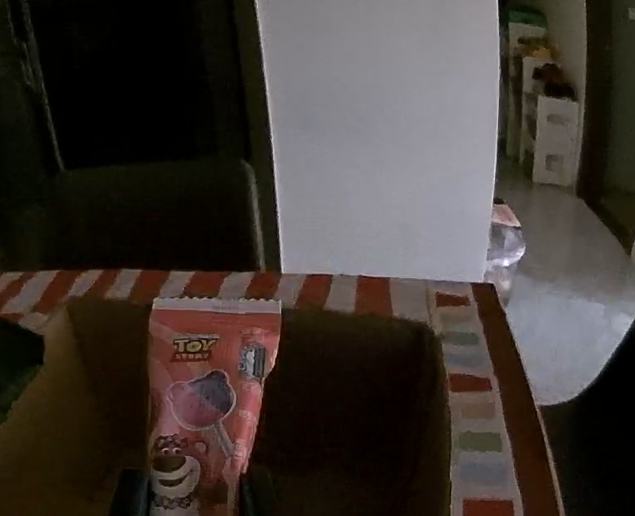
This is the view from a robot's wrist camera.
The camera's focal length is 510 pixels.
Question: For the log: distance between the pink lollipop packet at <205, 437> and the spot at <418, 158>?
Answer: 1.31 m

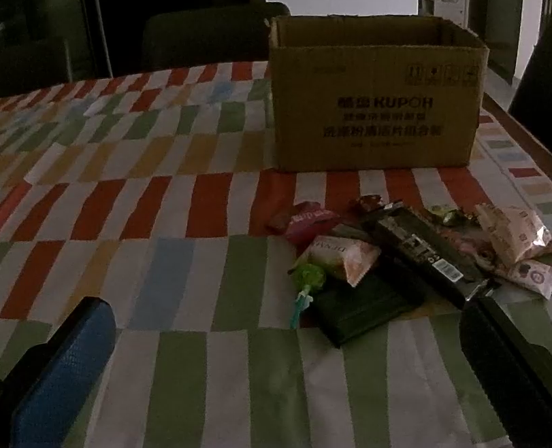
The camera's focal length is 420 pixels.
Question: For the log: distance between the striped tablecloth at <224, 386> and the open cardboard box at <377, 100>?
Answer: 0.31 m

